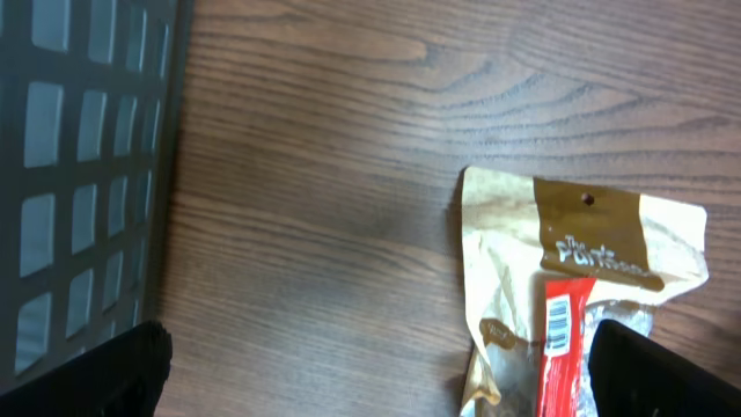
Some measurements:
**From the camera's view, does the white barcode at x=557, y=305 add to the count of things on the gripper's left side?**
no

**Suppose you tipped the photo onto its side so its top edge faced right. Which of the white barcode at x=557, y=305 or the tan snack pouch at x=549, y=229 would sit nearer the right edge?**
the tan snack pouch

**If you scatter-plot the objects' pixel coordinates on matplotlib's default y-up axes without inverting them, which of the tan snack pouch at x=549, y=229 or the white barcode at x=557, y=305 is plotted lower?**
the tan snack pouch

